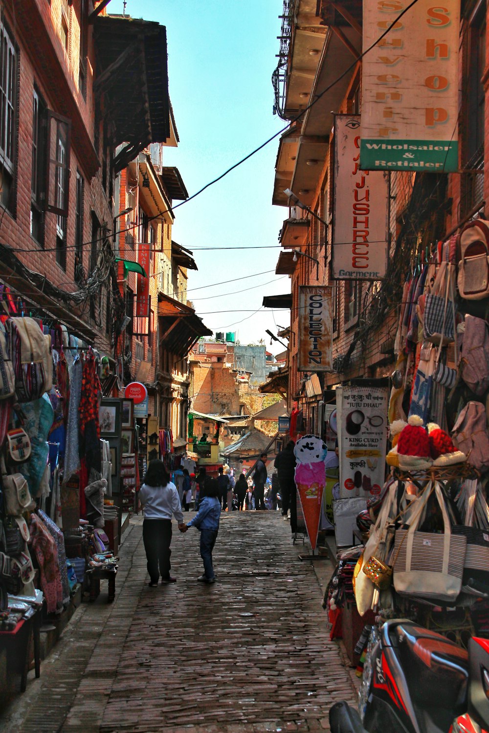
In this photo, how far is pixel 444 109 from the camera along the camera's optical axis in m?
7.66

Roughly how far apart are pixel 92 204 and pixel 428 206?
9552 mm

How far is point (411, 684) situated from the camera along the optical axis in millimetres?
3686

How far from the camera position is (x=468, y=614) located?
457 centimetres

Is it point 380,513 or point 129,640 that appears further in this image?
point 129,640

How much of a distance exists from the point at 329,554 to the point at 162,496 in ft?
10.4

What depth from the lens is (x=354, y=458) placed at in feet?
32.3

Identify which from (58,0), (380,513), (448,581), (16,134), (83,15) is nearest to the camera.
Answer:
(448,581)

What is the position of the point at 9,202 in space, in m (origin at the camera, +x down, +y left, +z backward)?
(-2.03, 2.91, -8.99)

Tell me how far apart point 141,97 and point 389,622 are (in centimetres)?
1672

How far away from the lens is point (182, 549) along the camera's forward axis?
13688 millimetres

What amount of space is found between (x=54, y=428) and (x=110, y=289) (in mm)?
11849

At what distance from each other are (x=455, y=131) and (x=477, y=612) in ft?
16.7

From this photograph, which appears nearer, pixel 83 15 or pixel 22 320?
pixel 22 320

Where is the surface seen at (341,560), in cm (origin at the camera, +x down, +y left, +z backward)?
(187, -93, -703)

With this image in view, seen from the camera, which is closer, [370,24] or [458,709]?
[458,709]

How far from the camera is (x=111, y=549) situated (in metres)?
11.2

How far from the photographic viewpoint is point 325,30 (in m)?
18.4

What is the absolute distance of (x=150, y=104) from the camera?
1888 centimetres

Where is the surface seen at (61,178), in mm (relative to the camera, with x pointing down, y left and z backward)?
(-3112, 3031, -12047)

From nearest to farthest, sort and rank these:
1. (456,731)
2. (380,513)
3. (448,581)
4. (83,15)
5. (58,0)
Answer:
(456,731)
(448,581)
(380,513)
(58,0)
(83,15)

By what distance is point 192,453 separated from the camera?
4722cm

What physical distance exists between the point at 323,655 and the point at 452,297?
145 inches
